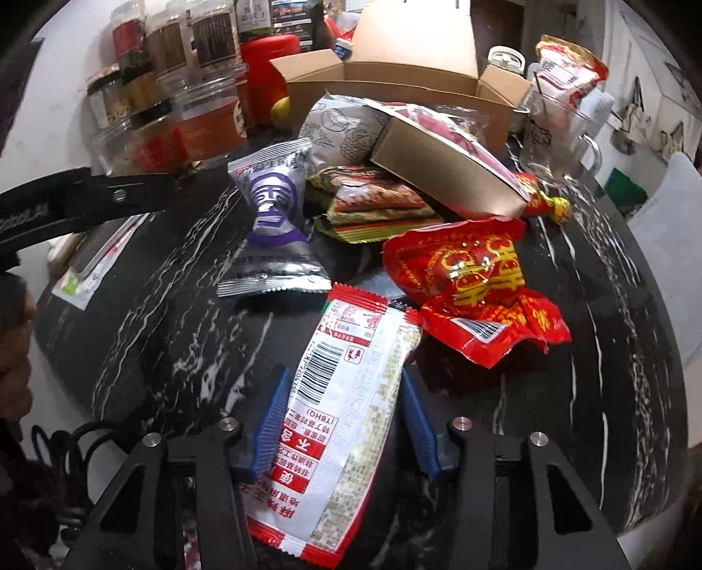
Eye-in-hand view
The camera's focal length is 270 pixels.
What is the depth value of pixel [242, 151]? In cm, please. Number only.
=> 28.5
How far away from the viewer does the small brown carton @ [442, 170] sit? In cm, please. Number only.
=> 14.7
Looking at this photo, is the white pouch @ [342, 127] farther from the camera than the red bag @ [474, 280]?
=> yes
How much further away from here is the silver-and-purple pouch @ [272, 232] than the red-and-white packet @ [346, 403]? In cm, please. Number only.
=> 2.9
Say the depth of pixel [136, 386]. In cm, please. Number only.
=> 12.4
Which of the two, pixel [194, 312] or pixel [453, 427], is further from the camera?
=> pixel [194, 312]
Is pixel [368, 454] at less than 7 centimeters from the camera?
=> no
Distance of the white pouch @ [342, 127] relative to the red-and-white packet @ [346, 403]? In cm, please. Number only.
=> 19.8
